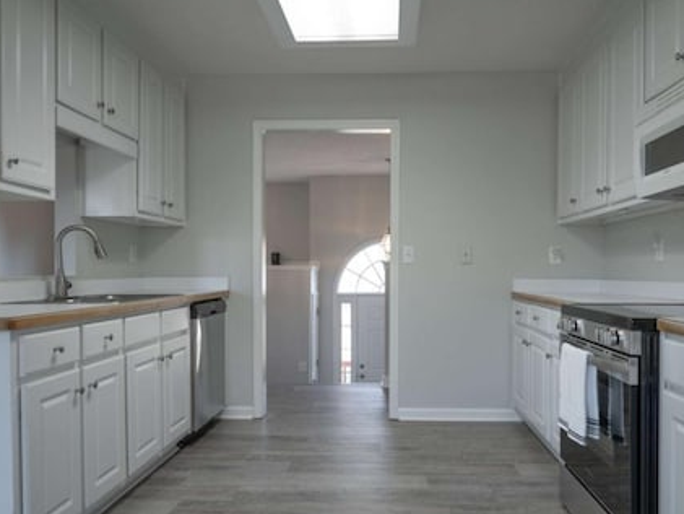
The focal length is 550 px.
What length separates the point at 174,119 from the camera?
3.68 meters

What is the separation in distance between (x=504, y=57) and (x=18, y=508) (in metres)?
3.31

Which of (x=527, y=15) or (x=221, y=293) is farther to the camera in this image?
(x=221, y=293)

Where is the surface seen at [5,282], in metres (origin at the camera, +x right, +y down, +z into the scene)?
(-1.47, 0.11, 2.51)

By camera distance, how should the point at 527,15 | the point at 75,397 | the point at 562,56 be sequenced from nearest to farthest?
1. the point at 75,397
2. the point at 527,15
3. the point at 562,56

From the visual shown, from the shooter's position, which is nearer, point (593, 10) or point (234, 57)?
point (593, 10)

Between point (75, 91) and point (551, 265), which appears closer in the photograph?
point (75, 91)

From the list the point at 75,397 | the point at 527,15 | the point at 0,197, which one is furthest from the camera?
the point at 527,15

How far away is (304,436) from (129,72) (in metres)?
2.29

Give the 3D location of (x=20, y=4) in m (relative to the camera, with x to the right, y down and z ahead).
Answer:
(-1.22, -0.96, 2.22)

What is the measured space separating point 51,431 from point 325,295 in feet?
20.0

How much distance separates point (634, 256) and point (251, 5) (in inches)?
98.4

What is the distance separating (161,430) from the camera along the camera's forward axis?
2.76m

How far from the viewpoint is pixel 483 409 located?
3.62m

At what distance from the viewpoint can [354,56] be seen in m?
3.41

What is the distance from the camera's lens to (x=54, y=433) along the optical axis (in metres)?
1.87

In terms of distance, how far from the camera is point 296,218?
8532 millimetres

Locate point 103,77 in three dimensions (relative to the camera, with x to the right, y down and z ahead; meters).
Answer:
(-1.17, -0.88, 2.83)

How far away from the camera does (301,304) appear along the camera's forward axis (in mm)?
7299

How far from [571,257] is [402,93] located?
1.57 metres

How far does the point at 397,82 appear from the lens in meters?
3.73

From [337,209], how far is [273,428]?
479 centimetres

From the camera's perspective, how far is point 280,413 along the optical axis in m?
3.83
